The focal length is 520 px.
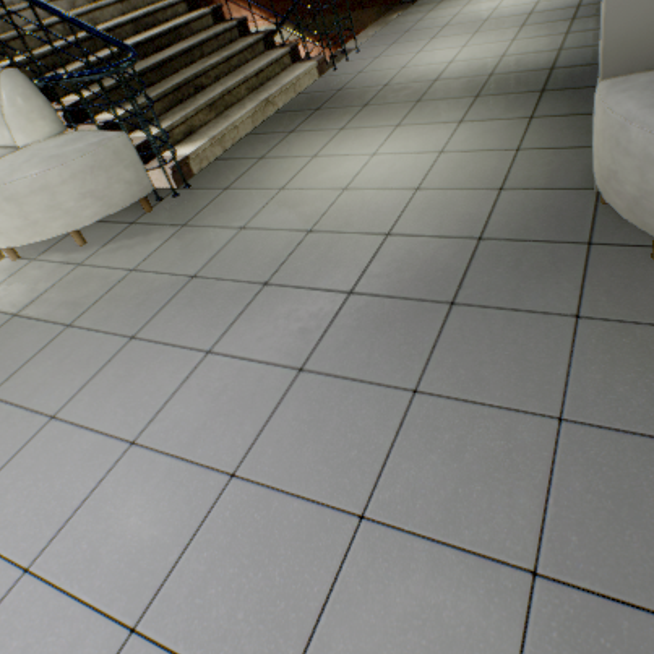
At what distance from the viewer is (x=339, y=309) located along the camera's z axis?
2.41m

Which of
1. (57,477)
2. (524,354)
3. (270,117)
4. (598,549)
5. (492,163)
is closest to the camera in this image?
(598,549)

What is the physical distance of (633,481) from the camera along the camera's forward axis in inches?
58.4

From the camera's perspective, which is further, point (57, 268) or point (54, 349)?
point (57, 268)

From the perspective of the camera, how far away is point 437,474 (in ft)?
5.47

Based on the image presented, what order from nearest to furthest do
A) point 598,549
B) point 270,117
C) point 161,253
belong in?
point 598,549
point 161,253
point 270,117

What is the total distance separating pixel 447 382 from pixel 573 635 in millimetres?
845

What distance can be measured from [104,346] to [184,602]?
146 cm

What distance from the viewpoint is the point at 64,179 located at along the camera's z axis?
3330 millimetres

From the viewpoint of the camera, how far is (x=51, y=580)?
1780 millimetres

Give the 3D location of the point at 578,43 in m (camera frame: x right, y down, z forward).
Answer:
(2.26, -2.55, 4.31)

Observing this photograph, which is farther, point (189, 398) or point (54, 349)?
point (54, 349)

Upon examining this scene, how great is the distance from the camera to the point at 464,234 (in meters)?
2.59

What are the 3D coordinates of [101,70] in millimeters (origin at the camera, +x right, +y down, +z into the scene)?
(-1460, -1677, 3296)

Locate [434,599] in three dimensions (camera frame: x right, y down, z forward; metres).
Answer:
(0.28, 0.70, 1.42)

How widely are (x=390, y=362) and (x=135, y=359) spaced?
4.07 ft

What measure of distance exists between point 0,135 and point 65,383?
7.70 ft

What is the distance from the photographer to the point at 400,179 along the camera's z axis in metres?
3.22

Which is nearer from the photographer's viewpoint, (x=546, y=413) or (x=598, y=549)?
(x=598, y=549)

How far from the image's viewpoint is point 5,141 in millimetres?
3768

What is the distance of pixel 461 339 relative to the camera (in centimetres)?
206

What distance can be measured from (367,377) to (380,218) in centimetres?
121

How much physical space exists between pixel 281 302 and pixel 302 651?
4.90ft
